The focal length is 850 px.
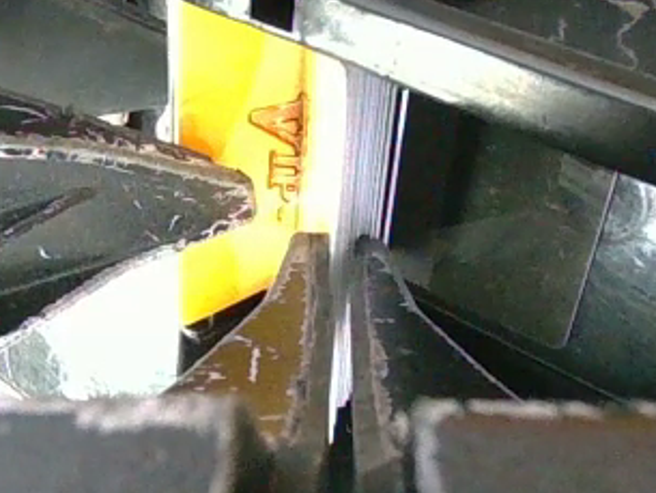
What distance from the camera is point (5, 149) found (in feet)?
0.42

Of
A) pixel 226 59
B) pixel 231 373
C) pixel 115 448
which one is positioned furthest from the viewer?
pixel 226 59

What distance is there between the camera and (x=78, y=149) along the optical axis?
0.451 feet

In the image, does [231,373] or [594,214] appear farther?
[594,214]

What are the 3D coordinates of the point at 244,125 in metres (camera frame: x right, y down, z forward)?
(-0.015, -0.022, 0.155)

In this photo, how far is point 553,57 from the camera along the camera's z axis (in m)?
0.09

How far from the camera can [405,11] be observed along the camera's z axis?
0.302ft

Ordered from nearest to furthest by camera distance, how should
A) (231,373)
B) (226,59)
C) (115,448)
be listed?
(115,448), (231,373), (226,59)

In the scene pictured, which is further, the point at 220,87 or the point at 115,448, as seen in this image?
the point at 220,87

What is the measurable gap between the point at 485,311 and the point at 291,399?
0.402 ft

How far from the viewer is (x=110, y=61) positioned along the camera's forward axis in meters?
0.18

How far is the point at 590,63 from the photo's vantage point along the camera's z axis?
0.09 m

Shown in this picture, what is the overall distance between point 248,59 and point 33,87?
0.06 m

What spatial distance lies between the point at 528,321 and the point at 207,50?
0.10 m

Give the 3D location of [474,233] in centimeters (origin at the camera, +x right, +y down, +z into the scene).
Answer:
(3.3, -0.3, 18.9)

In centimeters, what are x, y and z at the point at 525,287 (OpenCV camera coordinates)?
(4.4, 0.9, 19.0)

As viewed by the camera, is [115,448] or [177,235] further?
[177,235]

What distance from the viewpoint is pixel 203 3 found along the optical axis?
10.8 cm

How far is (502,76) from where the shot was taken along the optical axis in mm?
88

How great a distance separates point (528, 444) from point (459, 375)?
52mm

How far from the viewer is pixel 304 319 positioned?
106 millimetres

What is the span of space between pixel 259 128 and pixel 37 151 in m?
0.04
